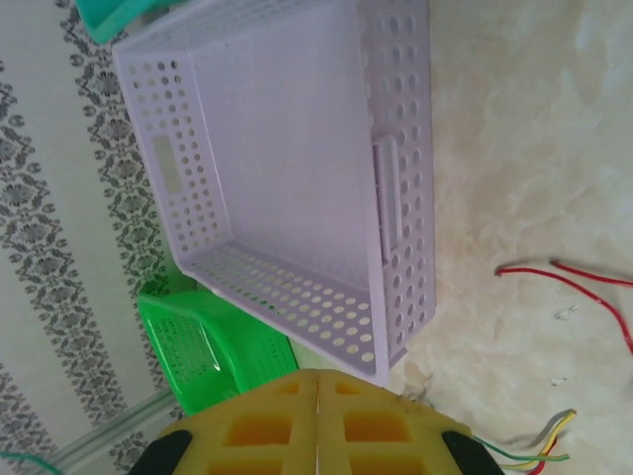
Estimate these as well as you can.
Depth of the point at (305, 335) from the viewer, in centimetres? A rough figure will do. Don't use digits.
thirty-two centimetres

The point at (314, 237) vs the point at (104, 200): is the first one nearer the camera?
yes

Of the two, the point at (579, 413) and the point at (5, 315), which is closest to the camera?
the point at (579, 413)

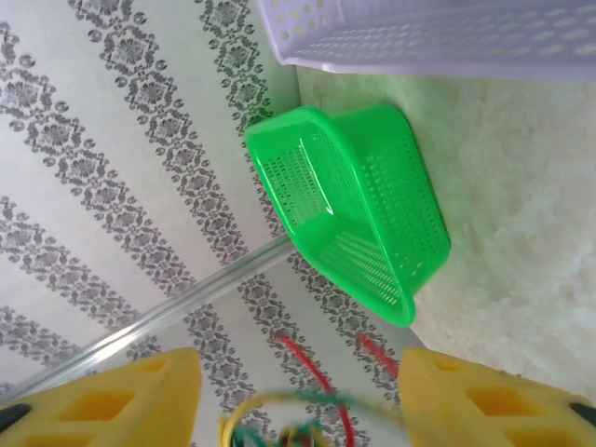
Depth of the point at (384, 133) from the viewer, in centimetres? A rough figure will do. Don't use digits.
thirty-five centimetres

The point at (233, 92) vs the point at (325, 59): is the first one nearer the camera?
no

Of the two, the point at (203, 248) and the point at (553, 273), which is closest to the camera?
the point at (553, 273)

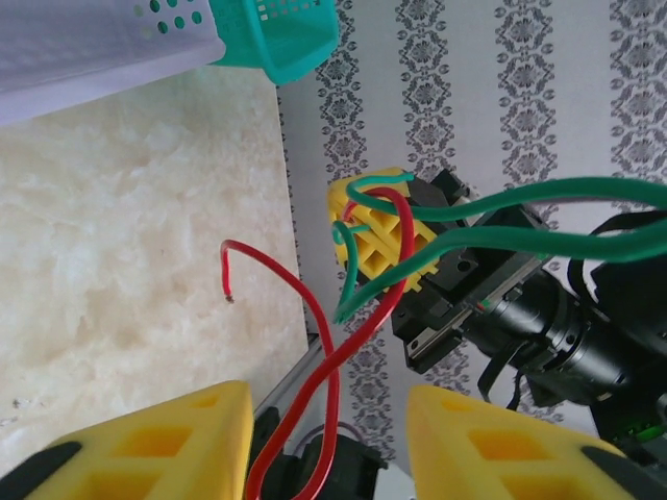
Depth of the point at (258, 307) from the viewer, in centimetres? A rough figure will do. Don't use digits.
fifty-one centimetres

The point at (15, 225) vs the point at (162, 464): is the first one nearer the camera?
no

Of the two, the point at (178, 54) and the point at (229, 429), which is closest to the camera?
the point at (229, 429)

